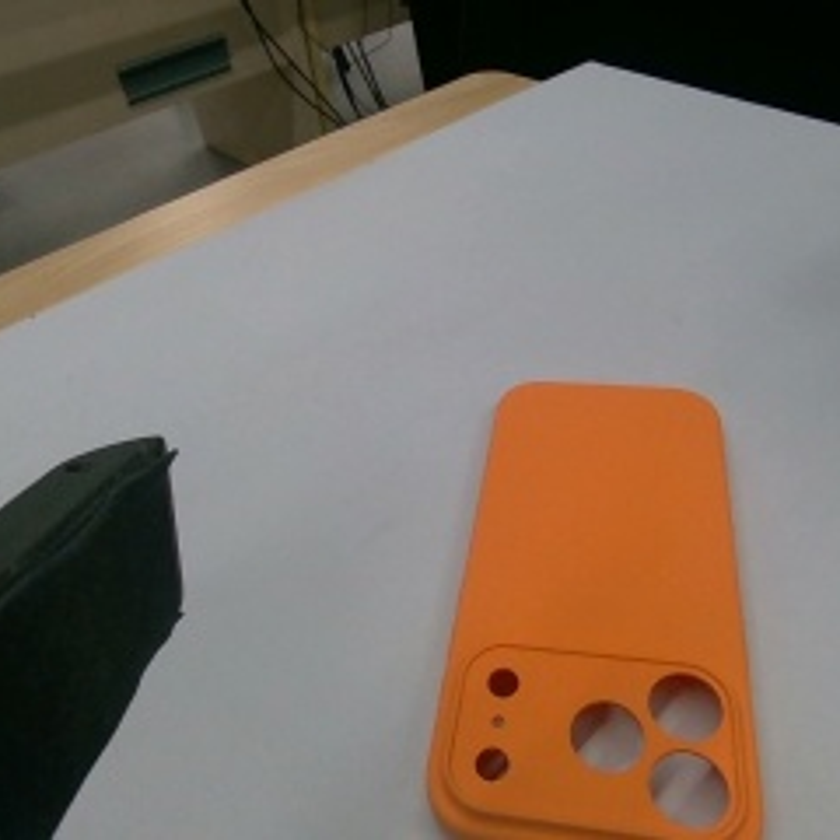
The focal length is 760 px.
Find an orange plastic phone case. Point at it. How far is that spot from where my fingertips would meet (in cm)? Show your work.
Where the fingertips would meet: pixel (516, 463), depth ≈ 11.2 cm
Orange plastic phone case: pixel (596, 708), depth ≈ 18.6 cm
Forward = object depth − fingertip depth = 18.6 − 11.2 = 7.4 cm
Right of the fingertips ≈ 2.7 cm
Down from the fingertips ≈ 6.5 cm
Total distance = √(forward² + right² + down²) = √(7.4² + 2.7² + 6.5²) = 10.2 cm
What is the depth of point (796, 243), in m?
0.343
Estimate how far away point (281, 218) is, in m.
0.399
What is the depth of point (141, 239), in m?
0.442
